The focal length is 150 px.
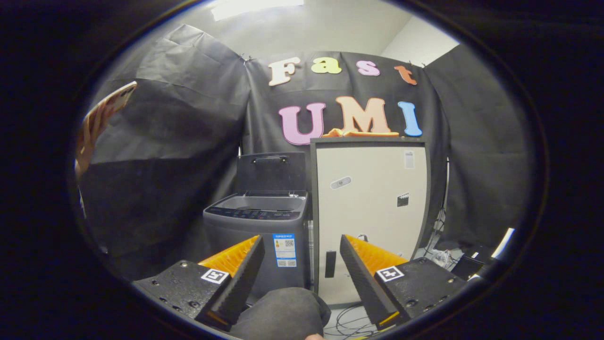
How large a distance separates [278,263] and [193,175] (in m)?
0.55

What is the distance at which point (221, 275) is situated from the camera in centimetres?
6.1

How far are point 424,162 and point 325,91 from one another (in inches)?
31.34

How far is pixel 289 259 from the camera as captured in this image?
42.6cm

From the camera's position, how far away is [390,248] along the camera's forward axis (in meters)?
0.39

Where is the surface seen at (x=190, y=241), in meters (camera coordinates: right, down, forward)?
(-0.568, 0.368, 0.540)

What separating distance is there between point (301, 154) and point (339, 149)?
1.075ft

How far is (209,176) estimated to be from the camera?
0.66 metres

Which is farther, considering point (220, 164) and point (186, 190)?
point (220, 164)

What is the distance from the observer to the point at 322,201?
1.325ft

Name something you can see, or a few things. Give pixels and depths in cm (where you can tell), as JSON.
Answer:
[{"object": "phone", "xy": [120, 97]}, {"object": "grey top-loading washing machine", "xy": [240, 228], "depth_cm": 42.9}, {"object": "tall cream cabinet", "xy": [371, 208], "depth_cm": 39.0}, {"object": "orange garment", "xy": [359, 133], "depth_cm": 37.5}]

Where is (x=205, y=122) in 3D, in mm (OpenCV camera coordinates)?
(-482, -295, 584)

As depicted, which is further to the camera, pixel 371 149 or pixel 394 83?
pixel 394 83

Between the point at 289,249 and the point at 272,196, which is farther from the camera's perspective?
the point at 272,196

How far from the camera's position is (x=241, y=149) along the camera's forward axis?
89.6 centimetres

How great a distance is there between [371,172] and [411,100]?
0.93 meters

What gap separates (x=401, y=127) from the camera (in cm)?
81.1

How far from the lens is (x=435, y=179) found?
2.658ft
